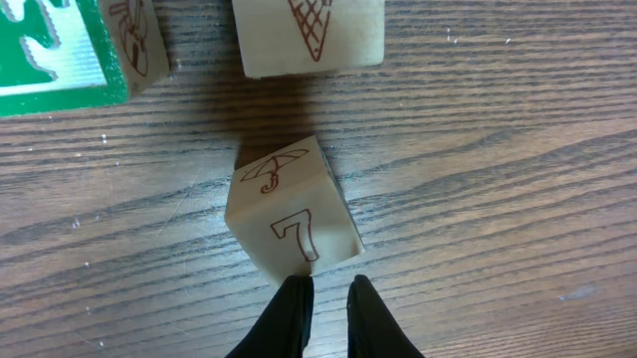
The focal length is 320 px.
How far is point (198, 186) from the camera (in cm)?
11.0
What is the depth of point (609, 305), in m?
0.18
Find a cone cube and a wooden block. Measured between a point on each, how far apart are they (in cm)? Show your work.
Cone cube: pixel (338, 29), depth ≈ 6.5 cm
Wooden block: pixel (298, 50), depth ≈ 6.6 cm
Difference in the image plane ≈ 0.9 cm
Depth difference = 6.6 - 6.5 = 0.1 cm
Total distance = √(difference in the image plane² + depth difference²) = √(0.9² + 0.1²) = 0.9 cm
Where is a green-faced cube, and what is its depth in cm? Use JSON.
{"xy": [45, 50], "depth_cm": 6.0}
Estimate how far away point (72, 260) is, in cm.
11.7
